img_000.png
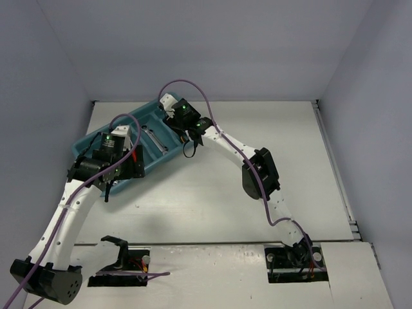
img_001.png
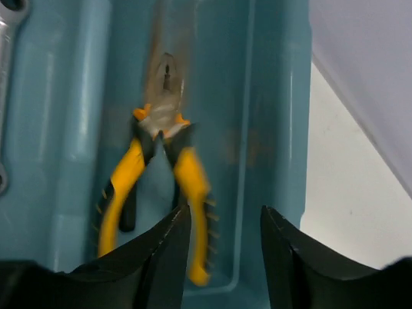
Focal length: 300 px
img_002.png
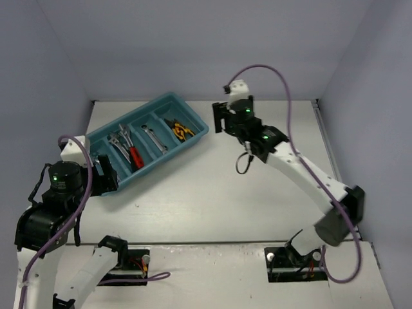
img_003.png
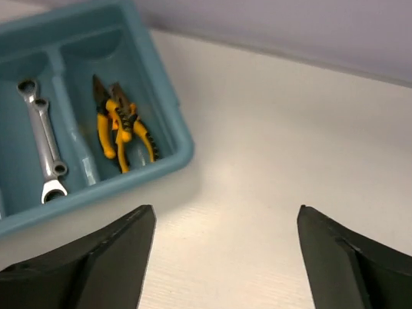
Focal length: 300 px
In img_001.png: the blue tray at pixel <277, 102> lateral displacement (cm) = right: 4
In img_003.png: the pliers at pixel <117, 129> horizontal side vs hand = left
